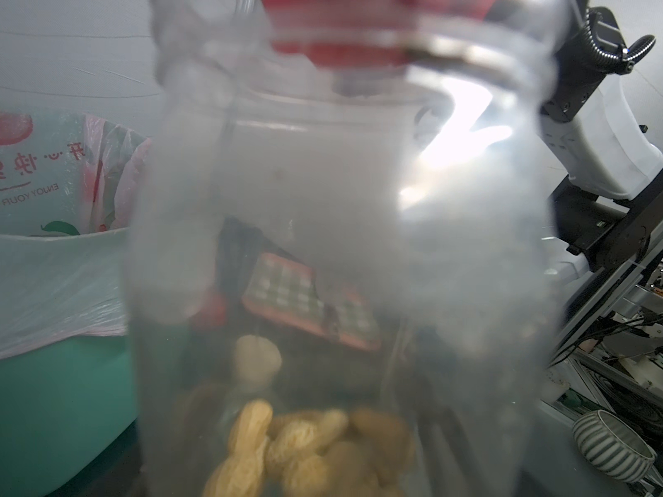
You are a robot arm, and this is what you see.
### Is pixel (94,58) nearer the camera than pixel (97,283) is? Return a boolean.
false

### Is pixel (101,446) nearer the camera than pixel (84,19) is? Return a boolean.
true

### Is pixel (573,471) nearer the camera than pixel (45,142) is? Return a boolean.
false

